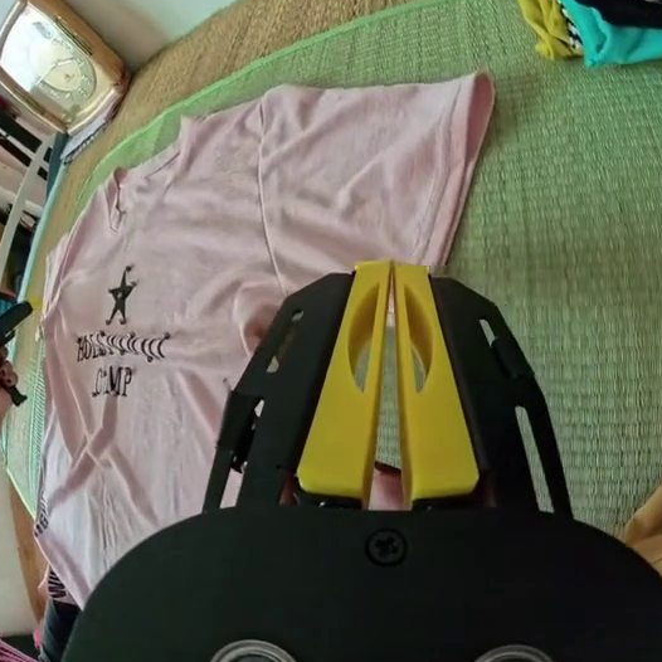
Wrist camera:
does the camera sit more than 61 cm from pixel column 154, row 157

Nope

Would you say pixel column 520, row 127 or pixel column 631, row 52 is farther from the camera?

pixel column 520, row 127

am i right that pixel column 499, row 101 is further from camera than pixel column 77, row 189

Nope

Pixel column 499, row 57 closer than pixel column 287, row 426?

Nope

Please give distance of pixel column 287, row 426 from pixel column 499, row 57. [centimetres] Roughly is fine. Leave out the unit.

27

